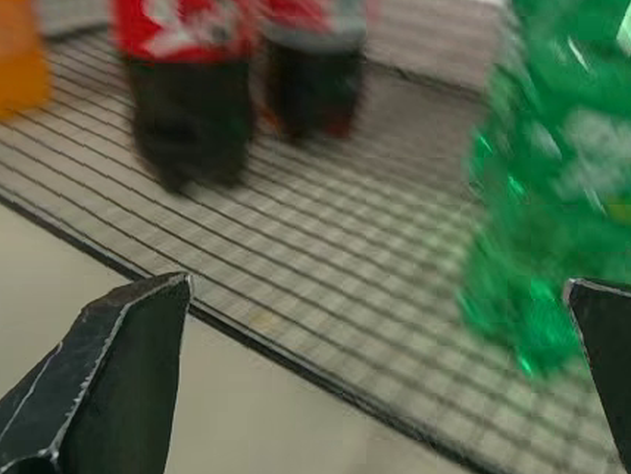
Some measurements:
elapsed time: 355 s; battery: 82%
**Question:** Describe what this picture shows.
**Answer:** A blurry close-up shows several plastic drink bottles, including a green one and dark ones with red labels, standing on a wire rack, with two dark gripper fingers at the lower edges.

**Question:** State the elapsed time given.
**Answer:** The elapsed time is 355 s.

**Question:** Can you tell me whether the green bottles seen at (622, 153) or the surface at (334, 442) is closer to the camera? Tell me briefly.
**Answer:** The green bottles seen at (622, 153) is closer.

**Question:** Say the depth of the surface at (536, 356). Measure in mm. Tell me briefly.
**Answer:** It's about 205 mm away.

